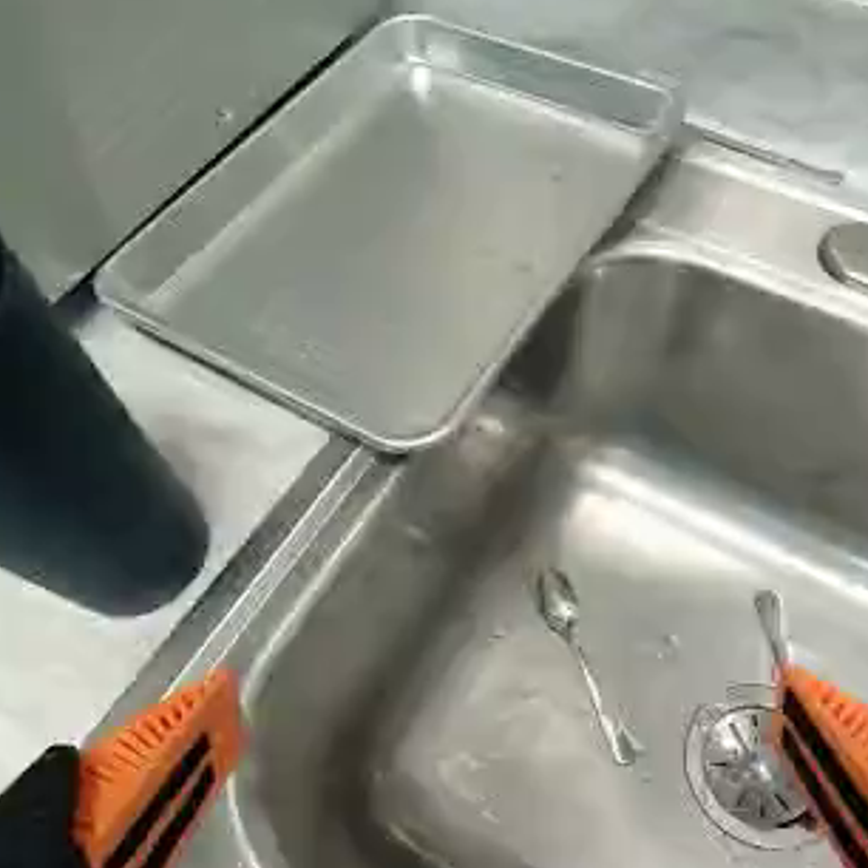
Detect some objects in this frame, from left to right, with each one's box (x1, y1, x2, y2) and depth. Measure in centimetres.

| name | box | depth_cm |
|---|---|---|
| metal baking tray | [96, 17, 681, 451] | 41.8 |
| metal spoon | [536, 567, 644, 766] | 53.2 |
| sink drain strainer | [684, 703, 811, 851] | 49.5 |
| metal spoon | [755, 590, 789, 686] | 54.1 |

